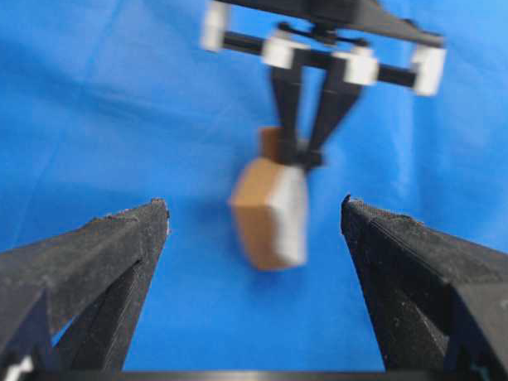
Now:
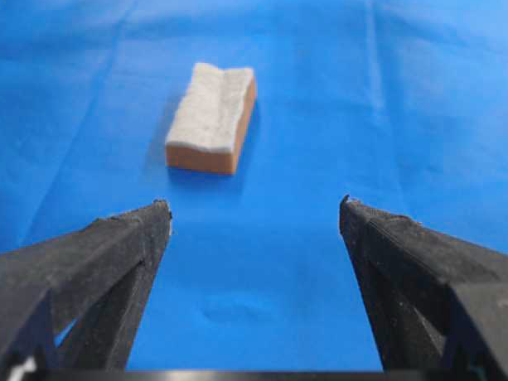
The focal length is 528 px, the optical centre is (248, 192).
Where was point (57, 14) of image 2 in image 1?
out of view
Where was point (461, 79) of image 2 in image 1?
[505, 126]
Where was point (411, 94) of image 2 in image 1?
[445, 146]
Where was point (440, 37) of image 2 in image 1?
[486, 61]
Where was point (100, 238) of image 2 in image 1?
on the gripper
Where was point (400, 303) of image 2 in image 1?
on the gripper
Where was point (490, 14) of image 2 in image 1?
out of view
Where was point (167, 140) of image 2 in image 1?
hidden
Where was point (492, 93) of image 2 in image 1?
out of view
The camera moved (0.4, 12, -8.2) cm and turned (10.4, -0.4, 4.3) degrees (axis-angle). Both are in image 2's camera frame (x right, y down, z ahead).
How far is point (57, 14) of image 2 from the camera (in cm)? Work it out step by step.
Match in image 1: out of view, so can't triangulate
Depth by eye ≈ 58.1 cm
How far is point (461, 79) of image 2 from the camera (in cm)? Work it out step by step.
Match in image 1: (505, 126)
Lens distortion: small
Without the rotation = (505, 126) rotated by (-10.4, 0.4, -4.3) degrees = (505, 203)
Shift in y = 203 - 79 = 124 px
Pixels from centre = 203 - 192 = 11 px
Depth = (focal length × move down - pixels from centre × move ahead) / shift = (528 × 12 - 11 × (-8.2)) / 124 = (6336 - (-90.2)) / 124 = 6426.2 / 124 = 51.8 cm
